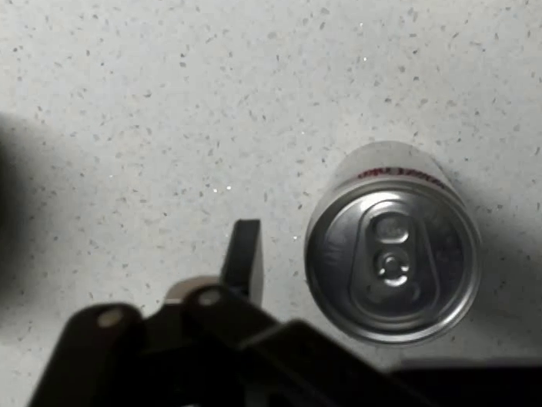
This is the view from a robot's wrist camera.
What's the depth to the white speckled counter at 178,3?
=> 10.7 inches
distance the white speckled counter at 178,3 and point 103,147
=> 3.2 inches
Depth of point 254,66 from the viewer?
=> 10.7 inches
Tell me the distance between the camera and point 83,62.
=> 11.3 inches
Which lies at a shorter distance from the camera: point 516,25 or point 150,193?
=> point 516,25
Tell me the distance between the camera and point 103,147.
=> 11.5 inches
Could you estimate how far point 302,297 is from the camera?
=> 11.4 inches
